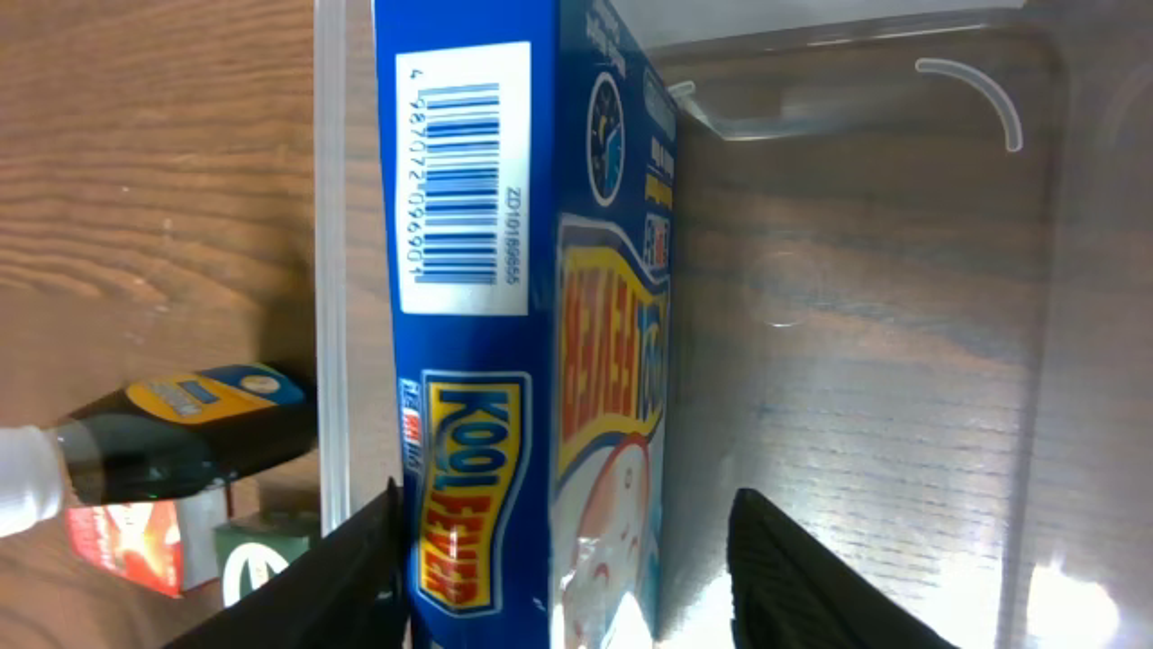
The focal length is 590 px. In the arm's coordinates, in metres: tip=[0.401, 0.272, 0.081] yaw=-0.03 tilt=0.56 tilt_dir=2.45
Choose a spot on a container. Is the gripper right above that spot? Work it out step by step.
Container: pixel (914, 287)
Going straight down, the gripper lands at: (569, 536)
Offset right in the image ≈ 0.052 m
Offset up in the image ≈ 0.039 m
Image right, in the arm's axes = (cos(yaw), sin(yaw)) = (cos(-0.03), sin(-0.03)) = (1.000, -0.030)
Image up, in the arm's axes = (-sin(yaw), cos(yaw)) = (0.030, 1.000)
Move = offset right * image right + offset up * image up = 0.052 * (1.000, -0.030) + 0.039 * (0.030, 1.000) = (0.053, 0.037) m
Target = tip + move = (0.401, 0.272) + (0.053, 0.037) = (0.454, 0.309) m
Distance to move = sqrt(0.053^2 + 0.037^2) = 0.065 m
Lined up (within 0.02 m)? 0.065 >= 0.02, so no
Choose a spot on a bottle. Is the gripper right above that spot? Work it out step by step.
Bottle: pixel (190, 431)
Going straight down, the gripper lands at: (569, 536)
Offset right in the image ≈ -0.159 m
Offset up in the image ≈ -0.012 m (measured parallel to the ground, though from here the point appears above the landing spot)
Image right, in the arm's axes = (cos(yaw), sin(yaw)) = (cos(-0.03), sin(-0.03)) = (1.000, -0.030)
Image up, in the arm's axes = (-sin(yaw), cos(yaw)) = (0.030, 1.000)
Move = offset right * image right + offset up * image up = -0.159 * (1.000, -0.030) + (-0.012) * (0.030, 1.000) = (-0.159, -0.007) m
Target = tip + move = (0.401, 0.272) + (-0.159, -0.007) = (0.242, 0.265) m
Distance to move = sqrt((-0.159)^2 + (-0.007)^2) = 0.159 m
Lined up (within 0.02 m)? 0.159 >= 0.02, so no
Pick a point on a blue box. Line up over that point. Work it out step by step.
Blue box: pixel (530, 110)
Going straight down, the gripper lands at: (569, 536)
Offset right in the image ≈ 0.003 m
Offset up in the image ≈ 0.062 m
Image right, in the arm's axes = (cos(yaw), sin(yaw)) = (cos(-0.03), sin(-0.03)) = (1.000, -0.030)
Image up, in the arm's axes = (-sin(yaw), cos(yaw)) = (0.030, 1.000)
Move = offset right * image right + offset up * image up = 0.003 * (1.000, -0.030) + 0.062 * (0.030, 1.000) = (0.005, 0.062) m
Target = tip + move = (0.401, 0.272) + (0.005, 0.062) = (0.406, 0.334) m
Distance to move = sqrt(0.005^2 + 0.062^2) = 0.062 m
Lined up already (within 0.02 m)? 0.062 >= 0.02, so no
